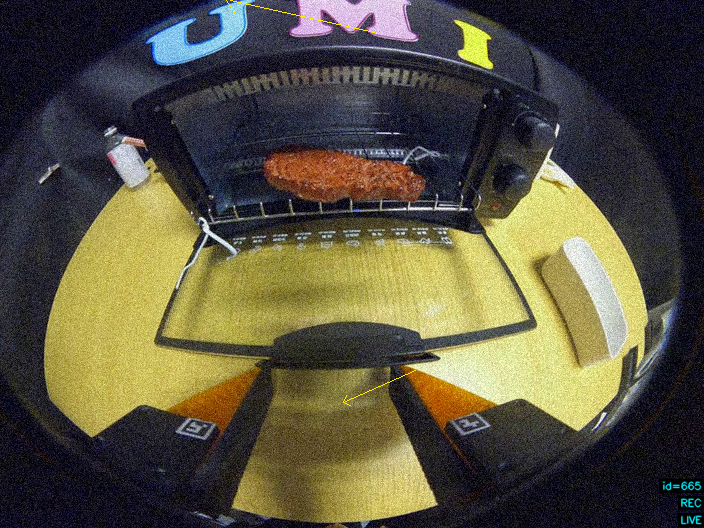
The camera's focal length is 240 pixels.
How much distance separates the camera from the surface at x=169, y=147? 12 cm
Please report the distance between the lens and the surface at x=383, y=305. 19 cm
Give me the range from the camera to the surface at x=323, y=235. 23 cm
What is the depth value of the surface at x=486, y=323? 18 cm
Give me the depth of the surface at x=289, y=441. 12 cm
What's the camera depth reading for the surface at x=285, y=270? 21 cm
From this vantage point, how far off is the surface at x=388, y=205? 19 cm
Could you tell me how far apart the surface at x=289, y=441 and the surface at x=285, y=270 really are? 16 cm
